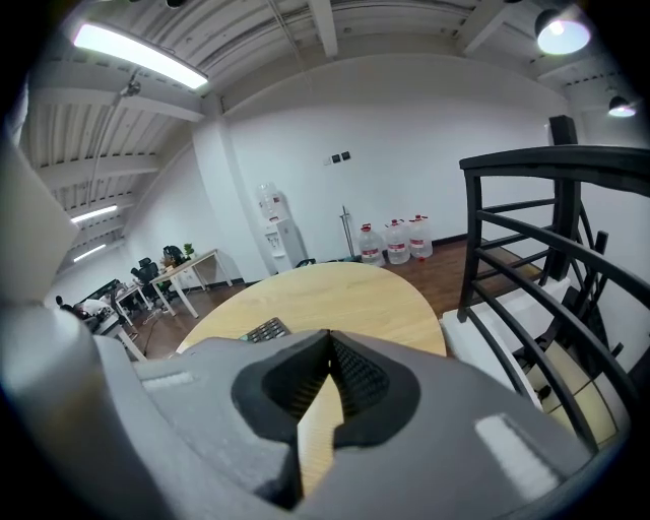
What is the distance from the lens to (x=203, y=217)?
78.96 inches

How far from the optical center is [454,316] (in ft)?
2.656

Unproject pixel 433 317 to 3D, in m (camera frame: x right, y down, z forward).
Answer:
(0.179, 0.100, 0.228)

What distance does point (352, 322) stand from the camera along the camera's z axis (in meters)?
0.278

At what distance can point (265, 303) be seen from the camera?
0.408 meters

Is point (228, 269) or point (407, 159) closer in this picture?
point (407, 159)

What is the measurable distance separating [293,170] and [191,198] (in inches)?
71.16

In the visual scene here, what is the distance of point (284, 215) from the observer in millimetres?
1781

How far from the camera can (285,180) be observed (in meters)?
1.703

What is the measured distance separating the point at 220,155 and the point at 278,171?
779 mm

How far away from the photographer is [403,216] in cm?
171.9

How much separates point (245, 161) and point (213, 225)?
112.0 cm

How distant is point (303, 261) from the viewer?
1.886 metres

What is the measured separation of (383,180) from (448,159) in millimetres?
860

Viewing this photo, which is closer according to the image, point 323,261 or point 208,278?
point 323,261

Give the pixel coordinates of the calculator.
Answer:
(267, 330)

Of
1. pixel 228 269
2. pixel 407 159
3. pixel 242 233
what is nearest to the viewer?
pixel 407 159

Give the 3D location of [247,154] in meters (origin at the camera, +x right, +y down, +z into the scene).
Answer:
(-1.043, -1.327, 1.584)

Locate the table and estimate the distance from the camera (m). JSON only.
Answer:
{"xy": [345, 296], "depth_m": 0.359}
